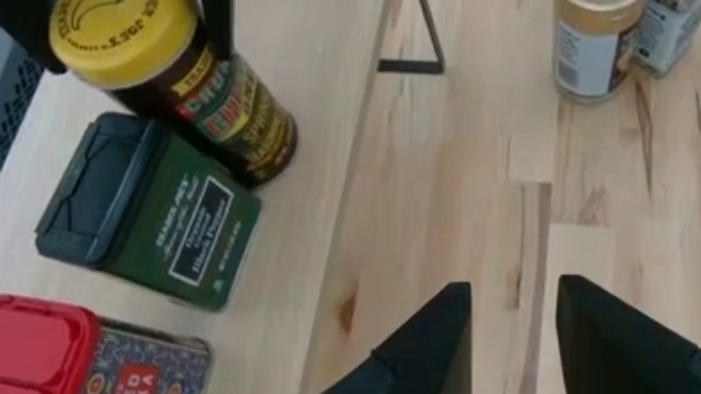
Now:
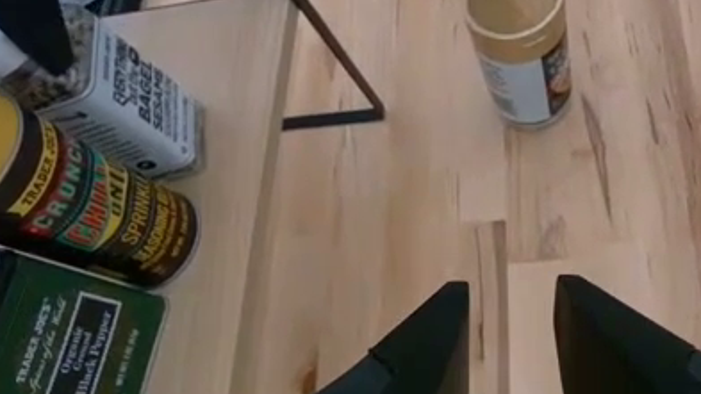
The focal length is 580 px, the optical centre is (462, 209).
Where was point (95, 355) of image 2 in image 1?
[209, 237]
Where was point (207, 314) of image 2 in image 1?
[303, 219]
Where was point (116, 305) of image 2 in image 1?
[230, 196]
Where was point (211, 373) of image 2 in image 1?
[304, 273]
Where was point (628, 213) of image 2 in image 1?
[667, 192]
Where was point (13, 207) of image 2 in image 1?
[176, 86]
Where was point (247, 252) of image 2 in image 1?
[344, 168]
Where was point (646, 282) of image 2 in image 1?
[677, 256]
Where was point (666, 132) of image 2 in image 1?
out of view
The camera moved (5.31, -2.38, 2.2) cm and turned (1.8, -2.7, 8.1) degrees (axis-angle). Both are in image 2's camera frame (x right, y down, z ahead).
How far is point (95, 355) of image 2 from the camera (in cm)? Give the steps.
Match in image 1: (209, 237)
Lens distortion: small
Corrected for the turn = (209, 237) rotated by (-1.8, 2.7, -8.1) degrees = (248, 287)
Parallax in x = 248 − 95 = 153 px
Pixels from centre = 248 − 462 = -214 px
Depth = (focal length × move right − pixels from centre × move ahead) ÷ parallax = (580 × 5.31 − (-214) × 2.2) ÷ 153 = (3079.8 − (-470.8)) ÷ 153 = 3550.6 ÷ 153 = 23.2 cm
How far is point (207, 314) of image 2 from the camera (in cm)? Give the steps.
Match in image 1: (303, 219)
Lens distortion: small
Corrected for the turn = (303, 219) rotated by (-1.8, 2.7, -8.1) degrees = (336, 257)
Parallax in x = 336 − 207 = 129 px
Pixels from centre = 336 − 462 = -126 px
Depth = (focal length × move right − pixels from centre × move ahead) ÷ parallax = (580 × 5.31 − (-126) × 2.2) ÷ 129 = (3079.8 − (-277.2)) ÷ 129 = 3357 ÷ 129 = 26.0 cm
